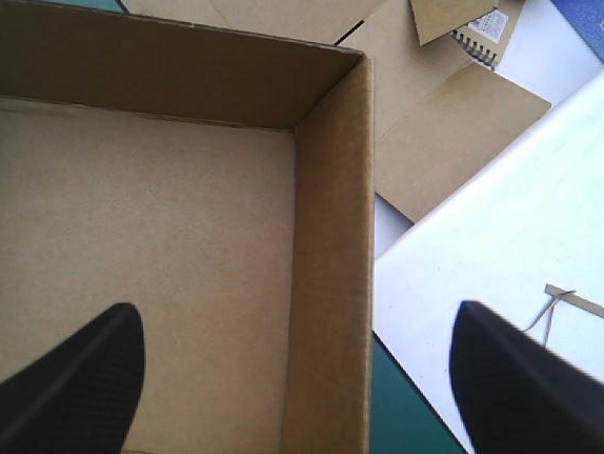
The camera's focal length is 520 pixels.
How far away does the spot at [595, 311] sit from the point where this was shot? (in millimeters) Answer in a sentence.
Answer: The spot at [595, 311] sits 358 mm from the camera.
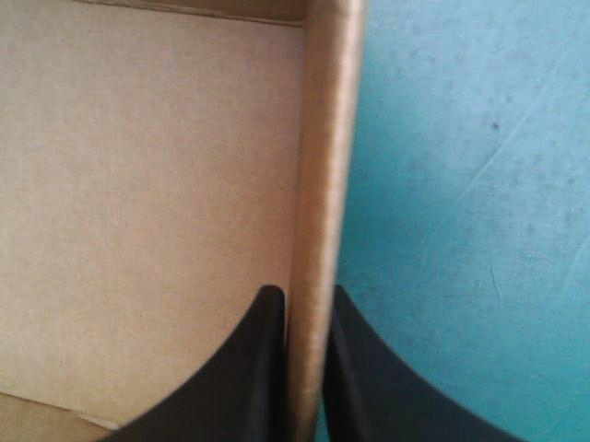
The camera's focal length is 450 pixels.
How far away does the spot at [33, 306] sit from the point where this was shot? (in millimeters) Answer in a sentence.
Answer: The spot at [33, 306] sits 190 mm from the camera.
